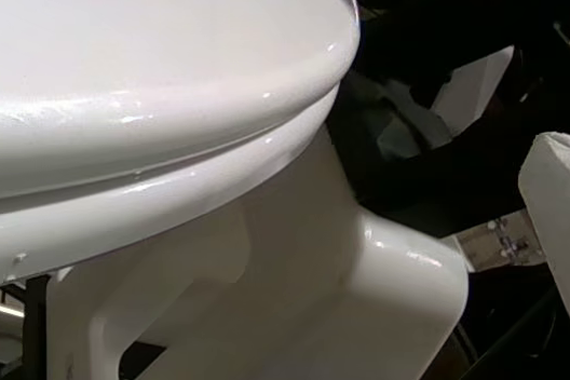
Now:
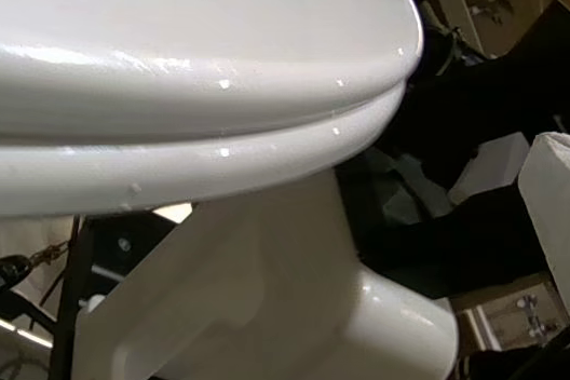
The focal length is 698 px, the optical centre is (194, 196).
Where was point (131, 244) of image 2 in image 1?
hidden
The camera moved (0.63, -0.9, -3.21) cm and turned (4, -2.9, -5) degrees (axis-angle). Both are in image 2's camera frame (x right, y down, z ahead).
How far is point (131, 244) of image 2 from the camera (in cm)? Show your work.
Same point in image 1: hidden, so can't triangulate
Depth by eye: about 54.6 cm
